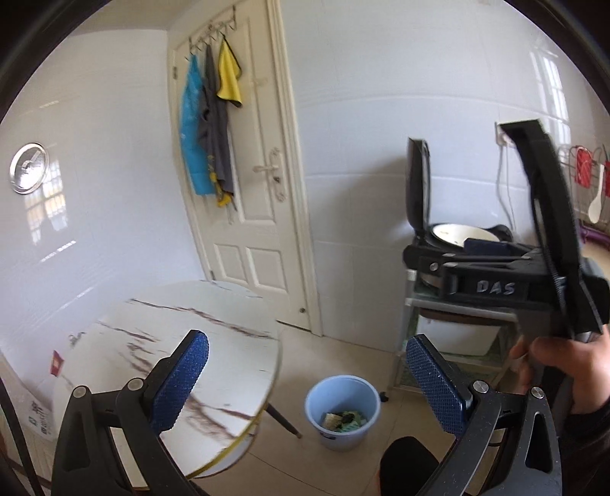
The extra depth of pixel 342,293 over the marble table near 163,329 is 79.9 cm.
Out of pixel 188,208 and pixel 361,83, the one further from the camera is pixel 188,208.
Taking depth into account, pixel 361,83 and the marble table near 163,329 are 102.4 cm apart.
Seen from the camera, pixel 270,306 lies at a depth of 156.0 cm.
